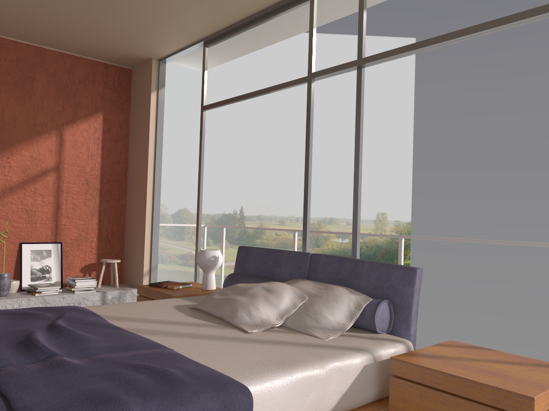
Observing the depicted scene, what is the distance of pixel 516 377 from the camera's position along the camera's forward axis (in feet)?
6.47

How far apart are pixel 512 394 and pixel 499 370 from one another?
28 centimetres

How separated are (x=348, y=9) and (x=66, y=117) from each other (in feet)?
11.9

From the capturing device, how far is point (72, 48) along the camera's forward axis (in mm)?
5700

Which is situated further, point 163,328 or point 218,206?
point 218,206

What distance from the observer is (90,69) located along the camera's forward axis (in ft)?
19.8

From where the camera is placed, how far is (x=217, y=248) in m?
22.8

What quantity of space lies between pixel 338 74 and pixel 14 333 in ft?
9.45

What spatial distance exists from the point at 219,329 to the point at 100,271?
4.00 metres

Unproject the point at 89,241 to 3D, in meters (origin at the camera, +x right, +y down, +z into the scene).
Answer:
(-2.34, 0.45, 6.02)

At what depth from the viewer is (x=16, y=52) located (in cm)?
547

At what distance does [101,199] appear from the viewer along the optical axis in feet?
20.1

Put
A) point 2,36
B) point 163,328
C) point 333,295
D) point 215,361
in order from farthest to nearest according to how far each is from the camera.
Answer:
point 2,36 → point 333,295 → point 163,328 → point 215,361

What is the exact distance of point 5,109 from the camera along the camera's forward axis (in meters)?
5.39

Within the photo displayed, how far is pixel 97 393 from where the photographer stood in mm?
1528

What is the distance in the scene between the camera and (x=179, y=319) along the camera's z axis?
2.83 m

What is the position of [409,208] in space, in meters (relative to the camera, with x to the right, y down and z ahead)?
(6.56, 0.17, 23.12)

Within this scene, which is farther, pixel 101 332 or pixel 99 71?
pixel 99 71

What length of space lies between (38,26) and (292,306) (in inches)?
169

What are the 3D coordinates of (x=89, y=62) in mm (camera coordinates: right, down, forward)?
(-2344, -1815, 6016)

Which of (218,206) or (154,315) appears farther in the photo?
(218,206)

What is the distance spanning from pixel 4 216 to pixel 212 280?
2905mm

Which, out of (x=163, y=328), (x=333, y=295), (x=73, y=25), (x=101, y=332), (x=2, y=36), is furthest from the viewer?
(x=2, y=36)
